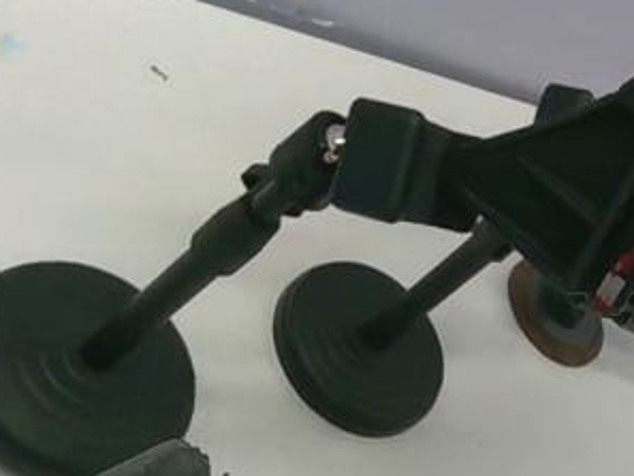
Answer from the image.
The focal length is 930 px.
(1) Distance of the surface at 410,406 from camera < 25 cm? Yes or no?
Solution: no
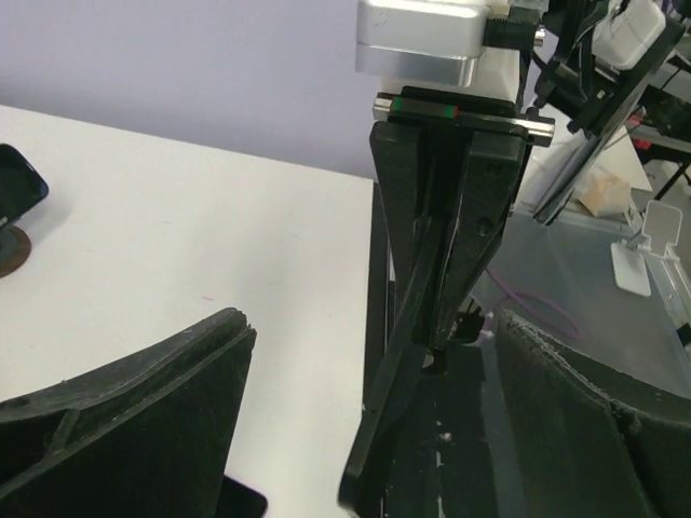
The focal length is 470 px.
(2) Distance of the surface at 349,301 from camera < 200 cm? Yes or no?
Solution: yes
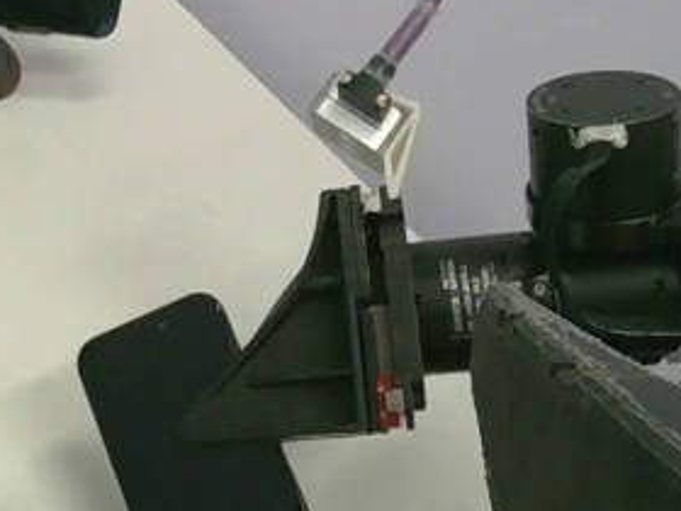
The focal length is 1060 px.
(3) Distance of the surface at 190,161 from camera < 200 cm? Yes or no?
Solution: yes
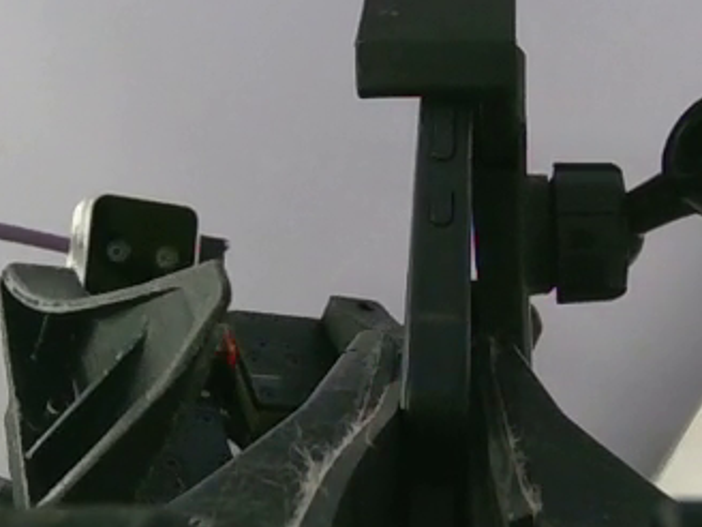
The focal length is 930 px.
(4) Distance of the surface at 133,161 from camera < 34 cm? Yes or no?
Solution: no
